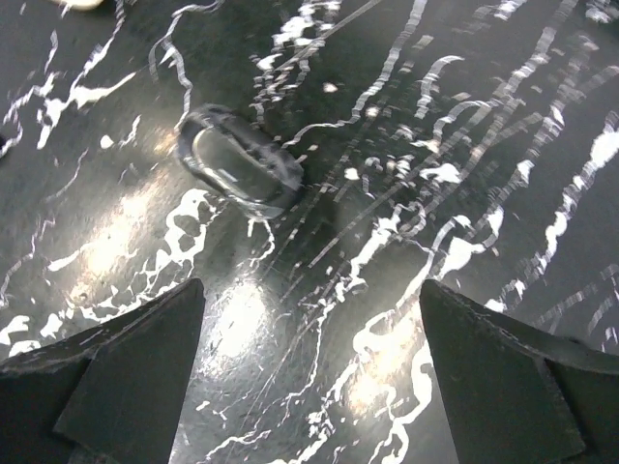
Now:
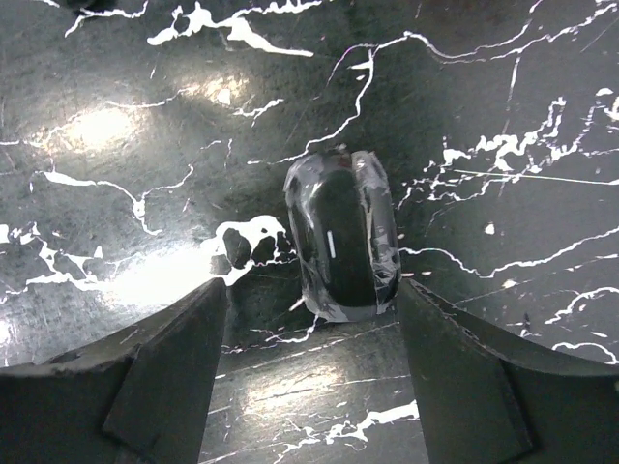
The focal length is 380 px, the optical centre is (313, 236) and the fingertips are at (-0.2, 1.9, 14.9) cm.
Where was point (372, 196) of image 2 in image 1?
[226, 125]
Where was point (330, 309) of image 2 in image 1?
[263, 212]
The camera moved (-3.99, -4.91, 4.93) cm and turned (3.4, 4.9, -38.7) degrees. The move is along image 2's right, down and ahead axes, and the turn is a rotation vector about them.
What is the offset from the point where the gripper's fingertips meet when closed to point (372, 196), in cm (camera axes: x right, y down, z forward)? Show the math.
Match in image 1: (226, 125)
Lens distortion: small
Corrected for the turn = (226, 125) rotated by (-3.4, -4.9, 38.7) degrees = (277, 106)
Parallax in x = 277 - 372 = -95 px
Pixels from centre = 277 - 313 = -36 px
Depth = (focal length * move right - pixels from centre * move ahead) / parallax = (380 * (-3.99) - (-36) * 4.93) / (-95) = (-1516.2 - (-177.48)) / (-95) = -1338.72 / (-95) = 14.1 cm
Right of the camera = (x - centre x) * depth / focal length = (372 - 313) * 14.1 / 380 = 2.2 cm
Down from the camera = (y - centre y) * depth / focal length = (196 - 236) * 14.1 / 380 = -1.5 cm
Offset = (right, down, depth) - fingertips = (2.2, -1.5, 14.1) - (-0.2, 1.9, 14.9) = (2.4, -3.4, -0.8) cm
Between the fingers? no
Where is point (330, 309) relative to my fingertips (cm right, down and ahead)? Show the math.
Match in image 1: (263, 212)
Lens distortion: small
Corrected for the turn = (263, 212) rotated by (-3.4, -4.9, 38.7) degrees = (251, 196)
Parallax in y = 196 - 309 = -113 px
Pixels from centre = 196 - 236 = -40 px
Depth = (focal length * move down - pixels from centre * move ahead) / parallax = (380 * (-4.91) - (-40) * 4.93) / (-113) = (-1865.8 - (-197.2)) / (-113) = -1668.6 / (-113) = 14.8 cm
Right of the camera = (x - centre x) * depth / focal length = (330 - 313) * 14.8 / 380 = 0.7 cm
Down from the camera = (y - centre y) * depth / focal length = (309 - 236) * 14.8 / 380 = 2.8 cm
Offset = (right, down, depth) - fingertips = (0.7, 2.8, 14.8) - (-0.2, 1.9, 14.9) = (0.9, 0.9, -0.1) cm
Between the fingers? yes
